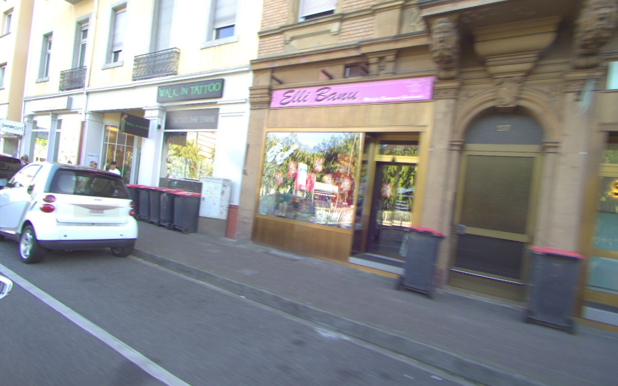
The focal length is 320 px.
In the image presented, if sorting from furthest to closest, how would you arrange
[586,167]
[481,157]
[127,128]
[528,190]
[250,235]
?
[127,128]
[250,235]
[481,157]
[528,190]
[586,167]

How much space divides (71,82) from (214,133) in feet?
29.8

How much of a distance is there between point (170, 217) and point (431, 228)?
6727 millimetres

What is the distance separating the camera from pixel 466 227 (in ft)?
19.0

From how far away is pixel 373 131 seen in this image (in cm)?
648

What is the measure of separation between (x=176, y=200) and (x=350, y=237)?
15.8ft

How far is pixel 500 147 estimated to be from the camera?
566cm

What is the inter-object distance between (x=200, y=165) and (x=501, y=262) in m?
9.76

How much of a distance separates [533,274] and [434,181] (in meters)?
2.06

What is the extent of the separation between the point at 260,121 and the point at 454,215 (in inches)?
197

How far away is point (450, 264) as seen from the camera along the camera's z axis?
5972 mm

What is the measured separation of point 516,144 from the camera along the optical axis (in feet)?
18.2

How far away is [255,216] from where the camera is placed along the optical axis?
802cm

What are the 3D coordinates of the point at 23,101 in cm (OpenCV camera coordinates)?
(-1663, -557, 1839)

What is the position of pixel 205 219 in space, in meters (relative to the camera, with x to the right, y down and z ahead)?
(-2.81, 0.46, 8.51)

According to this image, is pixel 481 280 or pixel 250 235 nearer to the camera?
pixel 481 280

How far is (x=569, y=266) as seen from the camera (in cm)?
424

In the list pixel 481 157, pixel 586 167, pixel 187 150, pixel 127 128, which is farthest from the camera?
pixel 187 150

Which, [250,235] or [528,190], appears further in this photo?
[250,235]

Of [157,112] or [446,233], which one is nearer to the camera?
[446,233]

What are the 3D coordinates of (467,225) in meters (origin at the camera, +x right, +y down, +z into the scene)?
(2.91, 0.41, 5.88)

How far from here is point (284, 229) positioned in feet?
24.6

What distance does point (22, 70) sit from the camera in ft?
59.7
